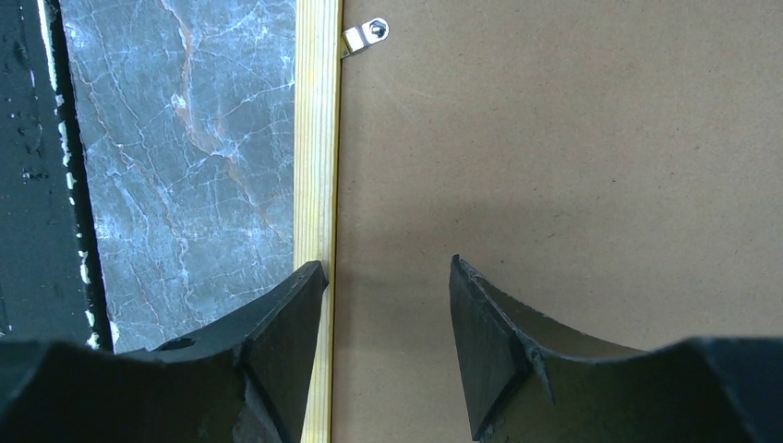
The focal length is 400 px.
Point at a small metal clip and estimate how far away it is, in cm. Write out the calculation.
Position in the image: (363, 36)
Endpoints: (341, 45), (387, 25)
Size in the image = sqrt((387 - 341)^2 + (45 - 25)^2) = 50 px
Actual size ≈ 1.8 cm
Distance from the camera = focal length * actual size / size in the image = 400 * 1.8 / 50 = 14.4 cm
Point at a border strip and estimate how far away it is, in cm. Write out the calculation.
Position in the image: (319, 117)
Endpoints: (293, 221), (335, 221)
Size in the image = 335 - 293 = 42 px
Actual size ≈ 1.6 cm
Distance from the camera = focal length * actual size / size in the image = 400 * 1.6 / 42 = 15.2 cm
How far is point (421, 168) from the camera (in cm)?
15.6
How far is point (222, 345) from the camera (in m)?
0.07
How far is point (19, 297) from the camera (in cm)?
17.9
